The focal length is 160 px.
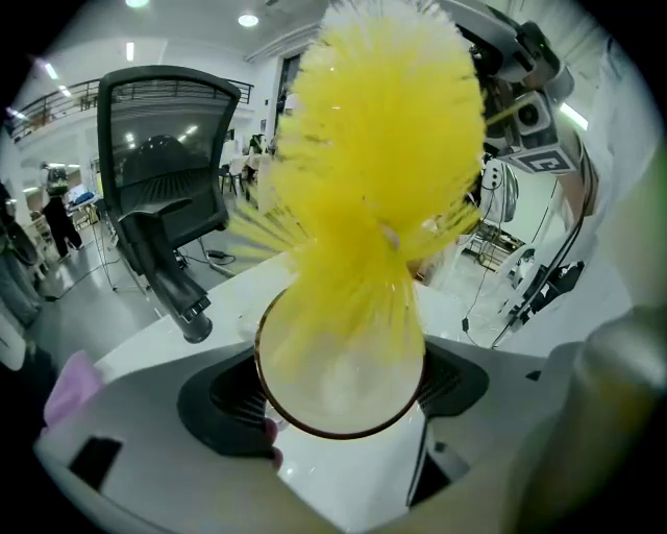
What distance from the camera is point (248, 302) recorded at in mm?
238

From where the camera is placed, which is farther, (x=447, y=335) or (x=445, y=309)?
(x=445, y=309)

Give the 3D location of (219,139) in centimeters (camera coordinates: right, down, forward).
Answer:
(-45.2, -49.1, 43.8)

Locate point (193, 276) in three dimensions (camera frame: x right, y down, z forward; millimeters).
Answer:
(-949, 91, 848)

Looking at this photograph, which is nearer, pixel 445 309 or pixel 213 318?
pixel 213 318

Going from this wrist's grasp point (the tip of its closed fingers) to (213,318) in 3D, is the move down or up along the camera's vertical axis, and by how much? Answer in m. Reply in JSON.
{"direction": "down", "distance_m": 0.031}

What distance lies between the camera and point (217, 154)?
1.579ft

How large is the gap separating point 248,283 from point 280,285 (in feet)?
0.200

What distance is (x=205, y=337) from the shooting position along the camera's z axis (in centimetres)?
17.2

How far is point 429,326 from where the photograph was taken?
9.72 inches

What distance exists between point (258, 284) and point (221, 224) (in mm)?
535

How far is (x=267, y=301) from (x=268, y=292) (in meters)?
0.021

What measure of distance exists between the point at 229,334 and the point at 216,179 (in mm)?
701

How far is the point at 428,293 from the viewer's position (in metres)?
0.315

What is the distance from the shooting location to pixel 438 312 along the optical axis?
0.273 metres

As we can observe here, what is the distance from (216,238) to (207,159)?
1.073m

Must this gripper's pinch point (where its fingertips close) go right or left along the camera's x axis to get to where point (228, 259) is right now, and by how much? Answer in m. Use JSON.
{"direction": "left", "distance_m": 0.811}

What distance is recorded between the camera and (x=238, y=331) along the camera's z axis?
19.7 centimetres

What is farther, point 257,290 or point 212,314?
point 257,290

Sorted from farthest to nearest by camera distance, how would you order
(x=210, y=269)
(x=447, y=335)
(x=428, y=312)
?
(x=210, y=269) → (x=428, y=312) → (x=447, y=335)

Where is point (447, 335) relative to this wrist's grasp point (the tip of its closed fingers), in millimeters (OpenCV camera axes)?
(196, 76, 121)

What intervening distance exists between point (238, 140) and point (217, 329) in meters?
6.628

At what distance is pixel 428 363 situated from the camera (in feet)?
0.217

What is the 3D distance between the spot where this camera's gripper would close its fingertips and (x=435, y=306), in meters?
0.270

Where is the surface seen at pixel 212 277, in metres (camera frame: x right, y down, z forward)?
(-0.802, 0.095, 0.879)

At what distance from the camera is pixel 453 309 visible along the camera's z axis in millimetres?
280

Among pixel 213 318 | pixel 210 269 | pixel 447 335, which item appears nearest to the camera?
pixel 213 318
